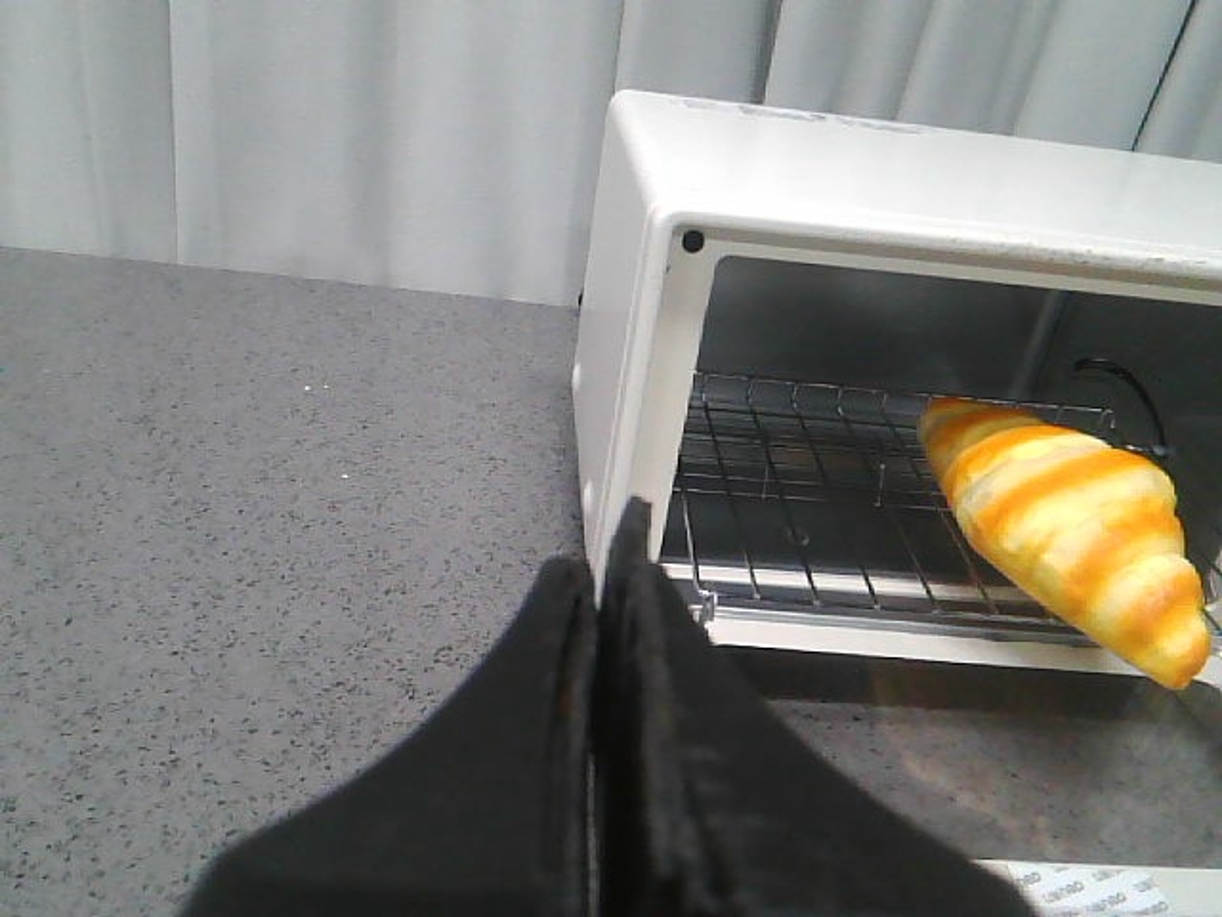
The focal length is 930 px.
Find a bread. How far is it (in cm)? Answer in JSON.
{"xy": [1072, 514], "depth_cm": 35.2}
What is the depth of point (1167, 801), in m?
0.377
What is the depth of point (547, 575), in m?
0.117
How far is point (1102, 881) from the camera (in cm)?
30.4
